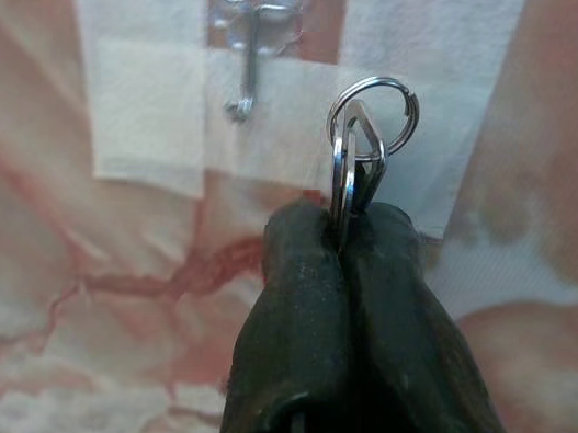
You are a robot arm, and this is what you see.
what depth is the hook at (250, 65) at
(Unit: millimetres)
approximately 103 millimetres
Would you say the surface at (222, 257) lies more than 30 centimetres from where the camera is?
no
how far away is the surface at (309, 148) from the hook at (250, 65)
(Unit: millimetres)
approximately 24 millimetres
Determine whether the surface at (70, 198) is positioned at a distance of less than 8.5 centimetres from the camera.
no
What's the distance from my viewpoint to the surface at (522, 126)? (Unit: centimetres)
approximately 9.3 centimetres
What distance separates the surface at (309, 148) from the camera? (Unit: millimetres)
approximately 107 millimetres
